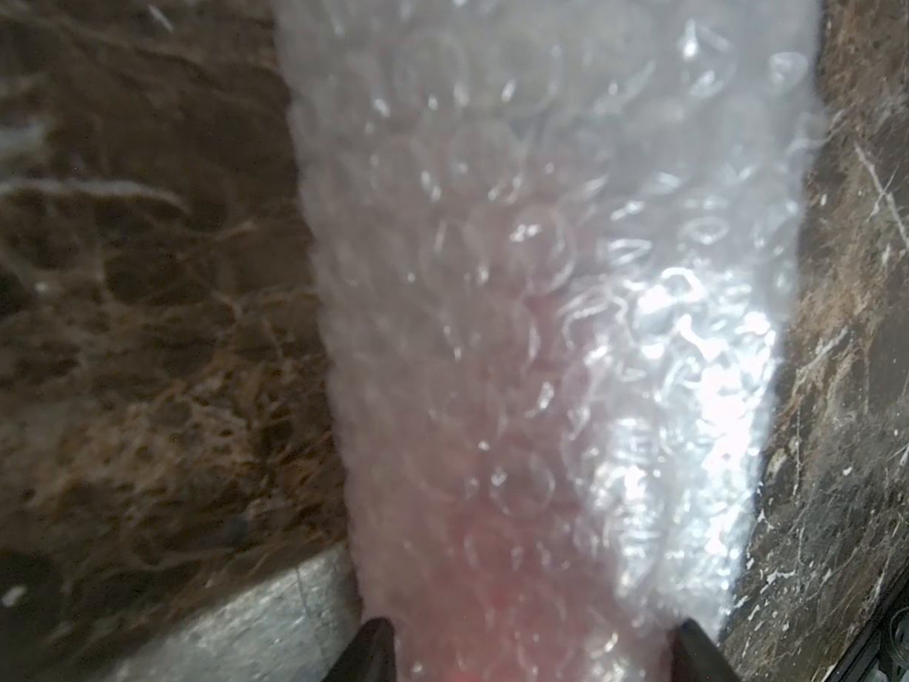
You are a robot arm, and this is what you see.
How far does the TCP still need to travel forward to reach the level of the bubble wrap sheet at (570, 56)? A rough figure will do.
=> 9 mm
Looking at this wrist-camera photo, should the end effector go up or down to be pointed right at the bubble wrap sheet?
(A) up
(B) down
=> A
Sideways distance, fingertips to the bubble wrap sheet? A rough figure will do.
=> Right 5 mm
